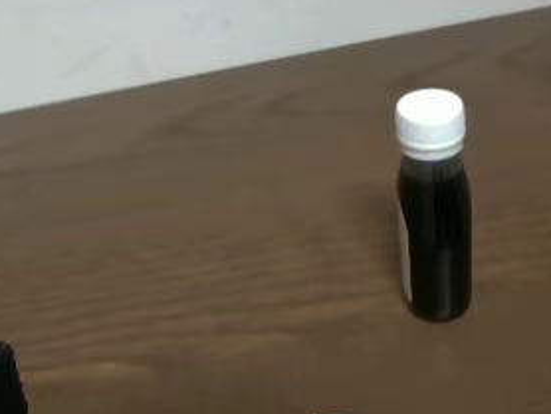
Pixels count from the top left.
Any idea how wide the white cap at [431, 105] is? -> 2.9 centimetres
